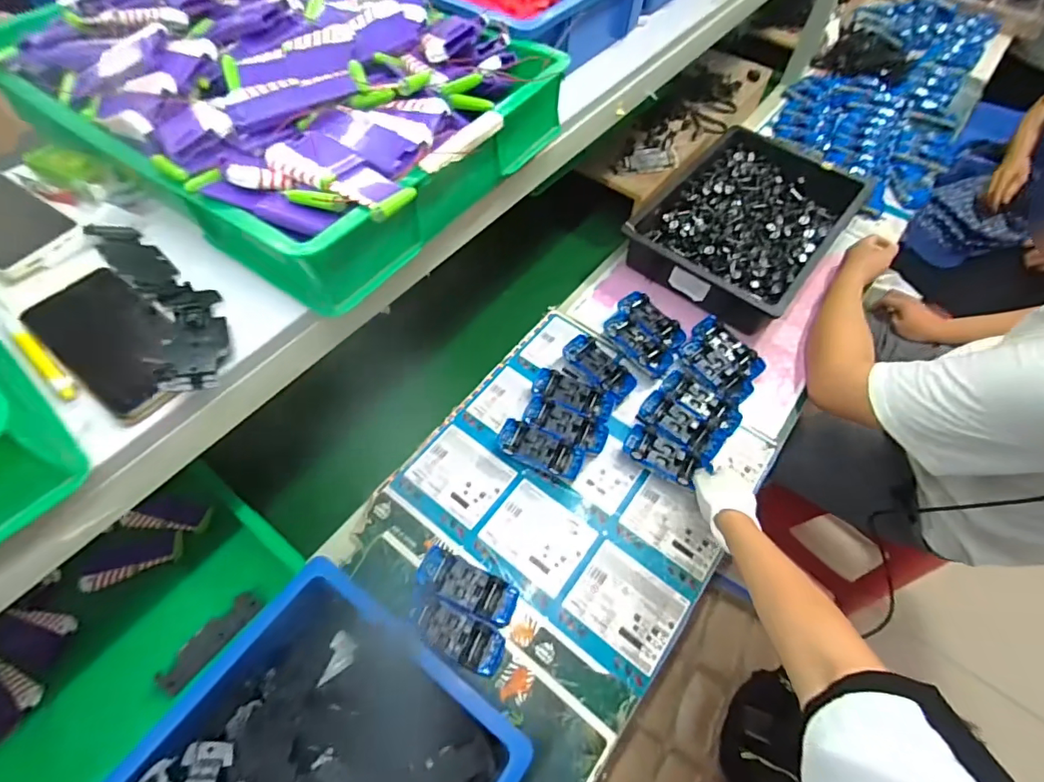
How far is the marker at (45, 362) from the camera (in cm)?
37.6
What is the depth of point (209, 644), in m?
0.57
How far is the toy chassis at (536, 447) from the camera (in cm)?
71.7
